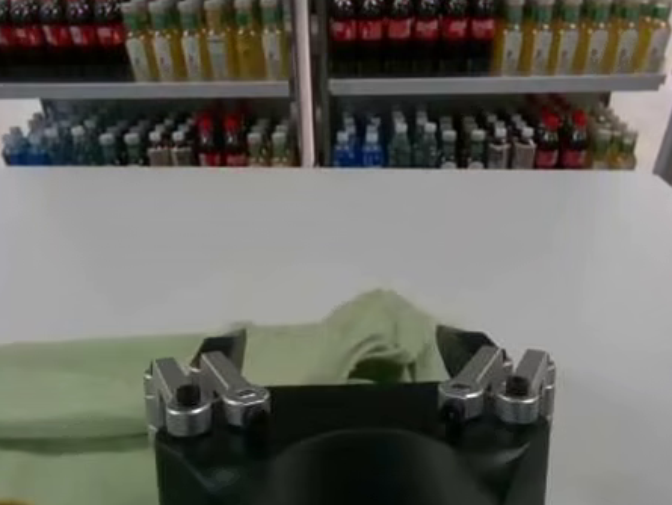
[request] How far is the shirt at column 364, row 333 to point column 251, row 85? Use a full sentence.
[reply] A string stretched from the shirt at column 364, row 333 to point column 251, row 85 would measure 46.0 inches.
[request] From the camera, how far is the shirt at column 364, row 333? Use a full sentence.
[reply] The photo places the shirt at column 364, row 333 at a depth of 12.9 inches.
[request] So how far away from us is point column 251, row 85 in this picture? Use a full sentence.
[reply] From the lens, point column 251, row 85 is about 53.3 inches away.
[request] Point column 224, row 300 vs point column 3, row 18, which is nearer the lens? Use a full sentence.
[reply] Depth-wise, of point column 224, row 300 and point column 3, row 18, the nearer is point column 224, row 300.
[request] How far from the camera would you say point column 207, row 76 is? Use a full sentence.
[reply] From the viewpoint of this photo, point column 207, row 76 is 54.5 inches away.
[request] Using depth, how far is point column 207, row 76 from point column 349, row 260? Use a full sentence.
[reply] The actual distance between point column 207, row 76 and point column 349, row 260 is close to 44.0 inches.
